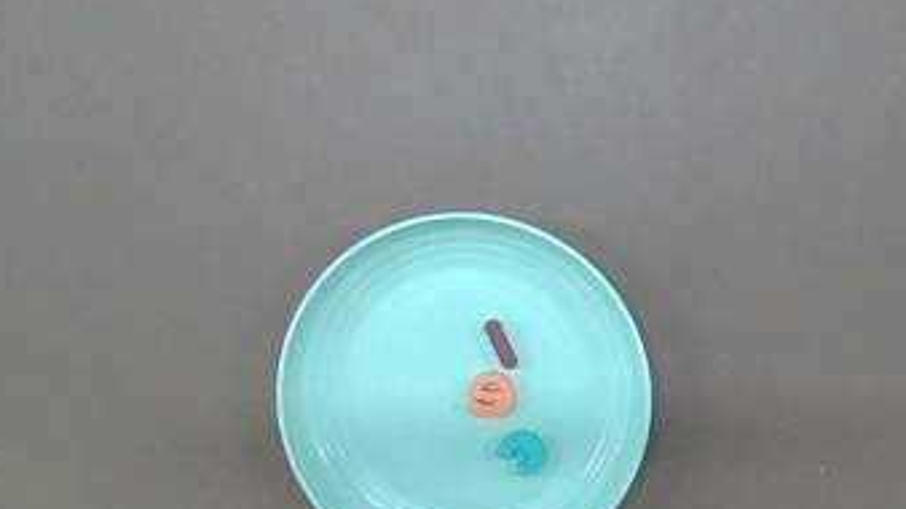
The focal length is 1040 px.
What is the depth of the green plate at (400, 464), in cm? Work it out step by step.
Real size ≈ 19.6 cm
Edge pixels: (277, 397), (650, 397)
Size in the image = 650 - 277 = 373 px
Depth = focal length · real size / size in the image = 1040 · 19.6 / 373 = 54.6 cm
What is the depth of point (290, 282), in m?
0.567
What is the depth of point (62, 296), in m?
0.574
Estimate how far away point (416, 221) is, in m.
0.531
